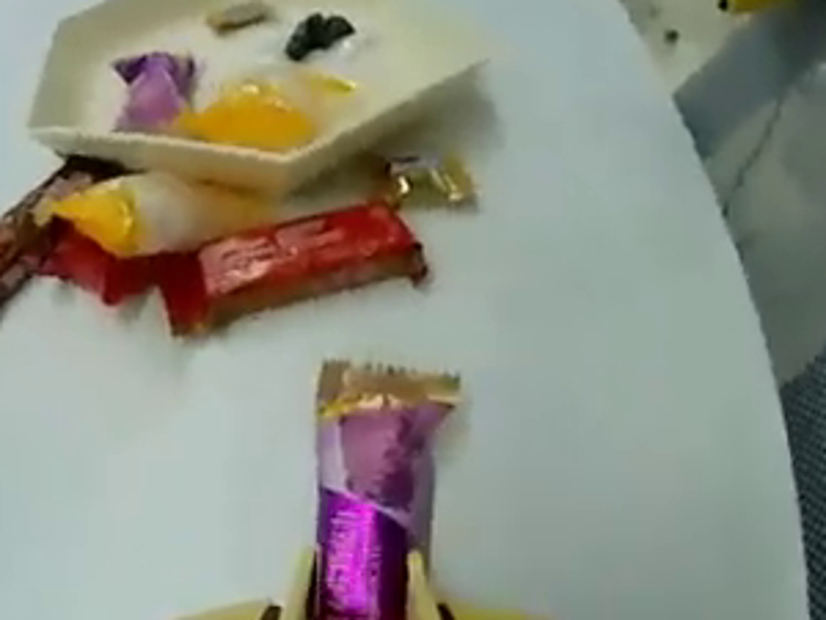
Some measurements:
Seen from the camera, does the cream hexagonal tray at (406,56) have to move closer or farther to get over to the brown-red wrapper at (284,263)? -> closer
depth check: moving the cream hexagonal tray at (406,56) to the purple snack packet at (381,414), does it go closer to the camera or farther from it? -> closer
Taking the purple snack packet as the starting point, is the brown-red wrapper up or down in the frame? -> up
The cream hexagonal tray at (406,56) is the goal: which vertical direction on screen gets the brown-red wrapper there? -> up
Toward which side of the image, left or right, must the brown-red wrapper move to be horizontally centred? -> right
